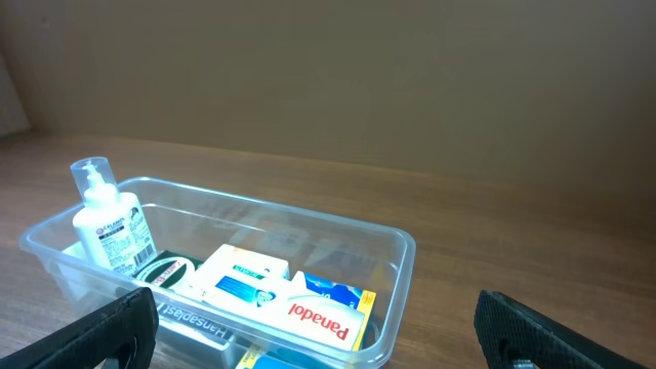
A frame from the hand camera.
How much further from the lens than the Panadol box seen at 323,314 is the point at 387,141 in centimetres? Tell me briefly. By about 35.7 cm.
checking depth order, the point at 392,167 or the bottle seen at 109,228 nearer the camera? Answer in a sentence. The bottle seen at 109,228 is closer.
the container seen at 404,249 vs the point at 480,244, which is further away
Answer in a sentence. The point at 480,244 is farther.
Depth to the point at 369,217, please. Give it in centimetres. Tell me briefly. Close to 47.9 cm.
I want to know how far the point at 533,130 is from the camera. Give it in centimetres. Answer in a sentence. That's 52.6 cm.
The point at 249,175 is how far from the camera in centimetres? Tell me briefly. Somewhere near 60.4 cm.
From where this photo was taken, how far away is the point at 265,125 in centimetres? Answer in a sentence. That's 66.8 cm.
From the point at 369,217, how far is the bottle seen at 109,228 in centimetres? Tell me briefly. ~31.6 cm
